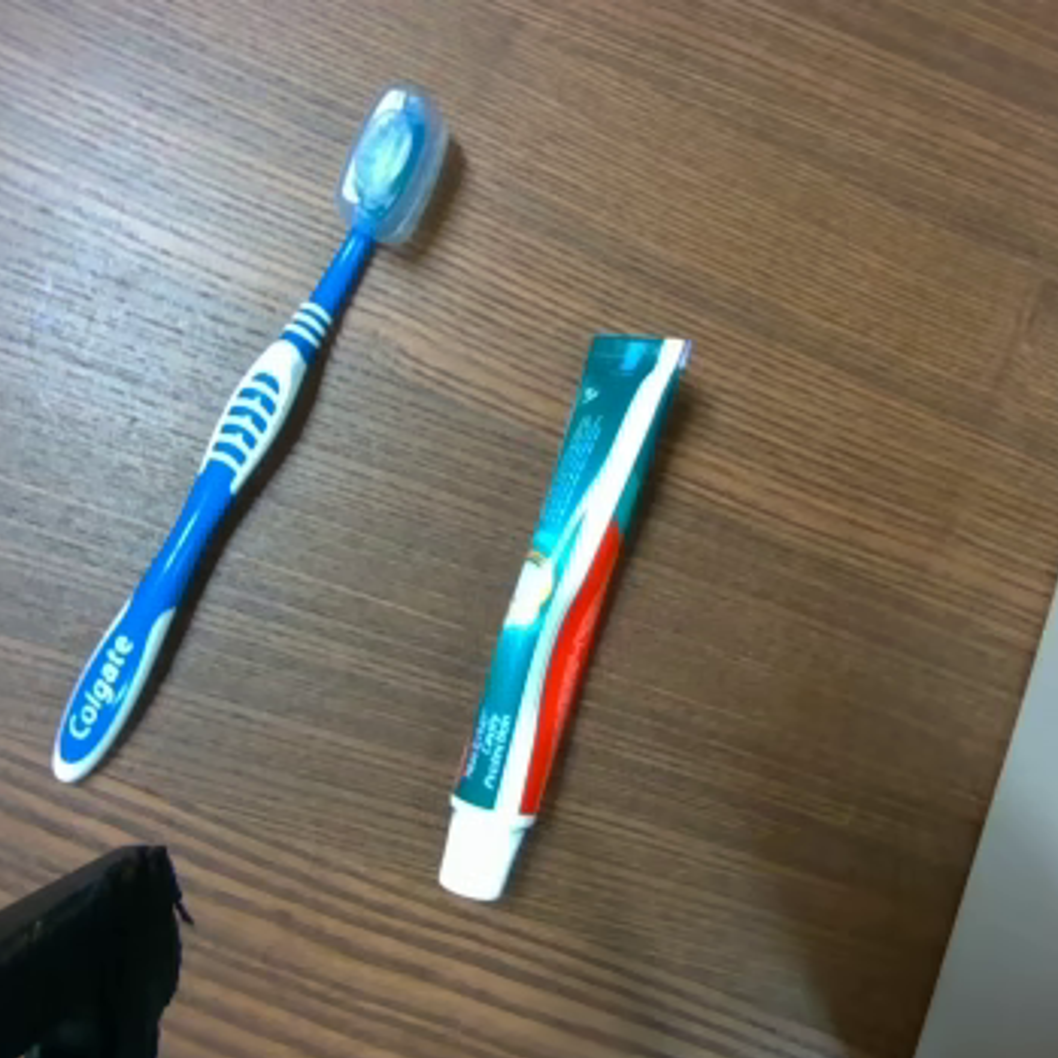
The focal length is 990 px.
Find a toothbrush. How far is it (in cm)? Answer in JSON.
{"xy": [389, 180], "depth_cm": 23.3}
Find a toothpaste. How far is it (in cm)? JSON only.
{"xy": [638, 365], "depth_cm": 24.4}
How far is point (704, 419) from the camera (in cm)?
26.5
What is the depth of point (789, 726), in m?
0.266
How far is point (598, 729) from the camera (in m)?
0.257
